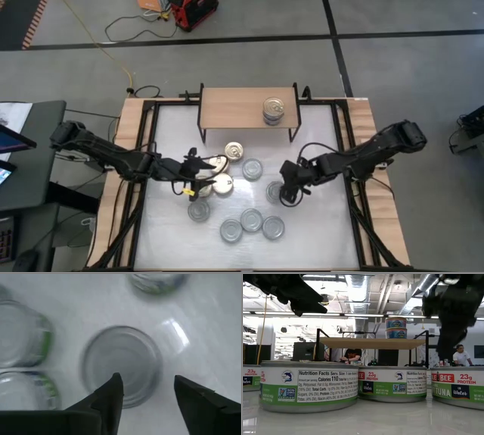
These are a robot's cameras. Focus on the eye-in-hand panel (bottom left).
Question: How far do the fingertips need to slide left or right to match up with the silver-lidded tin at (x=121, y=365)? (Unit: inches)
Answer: Left: 1.0 inches

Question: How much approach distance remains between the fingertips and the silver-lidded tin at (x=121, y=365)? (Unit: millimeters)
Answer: 41 millimeters

